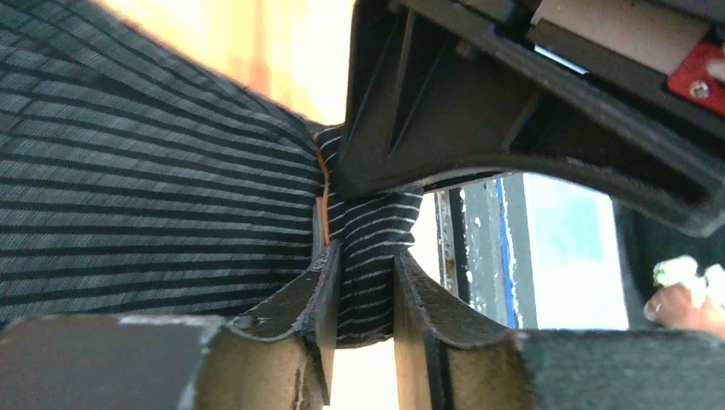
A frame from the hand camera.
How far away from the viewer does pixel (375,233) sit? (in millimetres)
I'd say 133 millimetres.
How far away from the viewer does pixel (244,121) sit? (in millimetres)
I'd say 142 millimetres.
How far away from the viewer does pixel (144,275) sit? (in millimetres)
I'd say 111 millimetres.
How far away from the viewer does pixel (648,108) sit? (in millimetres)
I'd say 64 millimetres.
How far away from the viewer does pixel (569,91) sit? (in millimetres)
I'd say 67 millimetres.
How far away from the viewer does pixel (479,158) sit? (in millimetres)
I'd say 90 millimetres.
